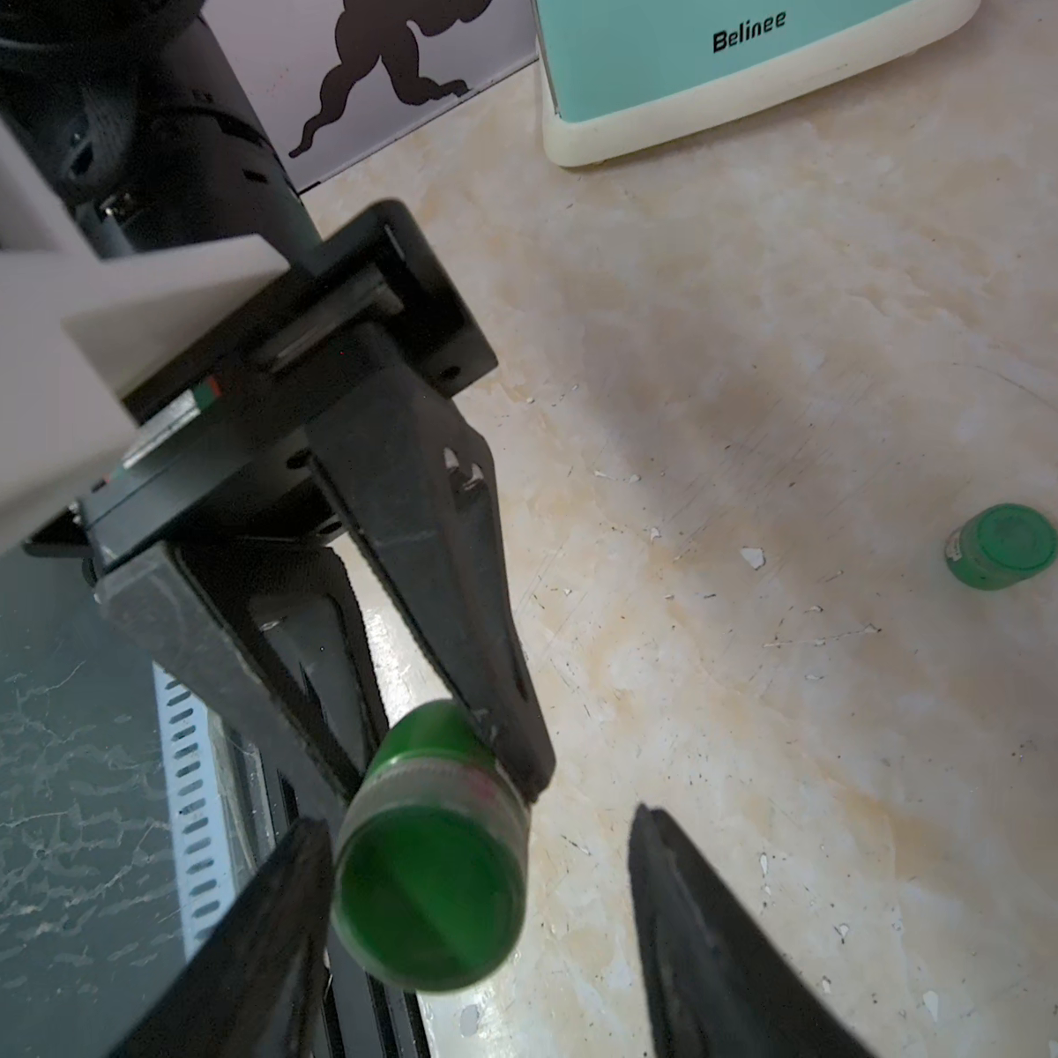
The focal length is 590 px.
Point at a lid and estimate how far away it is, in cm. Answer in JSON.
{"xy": [1017, 538], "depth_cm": 27.9}
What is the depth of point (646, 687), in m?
0.334
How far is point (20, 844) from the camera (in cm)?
40.4
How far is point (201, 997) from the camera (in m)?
0.062
